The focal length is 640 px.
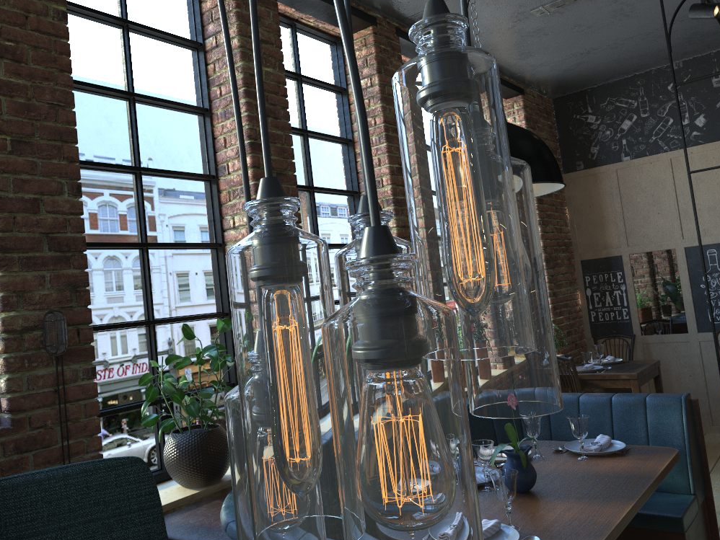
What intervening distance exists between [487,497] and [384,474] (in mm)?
2462

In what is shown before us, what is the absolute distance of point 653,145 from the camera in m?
6.14

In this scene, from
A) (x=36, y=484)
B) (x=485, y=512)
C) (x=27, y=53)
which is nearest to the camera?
(x=36, y=484)

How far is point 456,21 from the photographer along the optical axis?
472 millimetres

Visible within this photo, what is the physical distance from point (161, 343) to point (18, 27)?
1392 mm

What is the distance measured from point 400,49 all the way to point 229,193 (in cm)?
185

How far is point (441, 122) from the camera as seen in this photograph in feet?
1.46

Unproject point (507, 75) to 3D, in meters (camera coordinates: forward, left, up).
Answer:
(5.73, -1.29, 1.72)

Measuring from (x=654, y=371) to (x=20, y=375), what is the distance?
4940 mm

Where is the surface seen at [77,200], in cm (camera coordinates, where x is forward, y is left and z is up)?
(220, 102, 25)

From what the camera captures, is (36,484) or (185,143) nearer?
(36,484)

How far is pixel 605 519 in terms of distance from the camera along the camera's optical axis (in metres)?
2.28

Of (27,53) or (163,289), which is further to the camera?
(163,289)

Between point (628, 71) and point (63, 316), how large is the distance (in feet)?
18.7

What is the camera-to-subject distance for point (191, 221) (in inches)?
118

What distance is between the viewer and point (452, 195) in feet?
1.45

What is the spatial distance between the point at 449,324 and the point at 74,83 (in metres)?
2.61

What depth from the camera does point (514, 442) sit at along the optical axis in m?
2.65

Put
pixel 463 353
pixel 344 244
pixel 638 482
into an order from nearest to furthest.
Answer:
pixel 463 353 → pixel 638 482 → pixel 344 244

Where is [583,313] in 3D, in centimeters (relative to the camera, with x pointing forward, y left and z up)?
(653, -219, -42)

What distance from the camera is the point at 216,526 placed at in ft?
6.99

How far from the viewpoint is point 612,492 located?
2.56 metres

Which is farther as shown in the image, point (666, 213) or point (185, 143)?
point (666, 213)
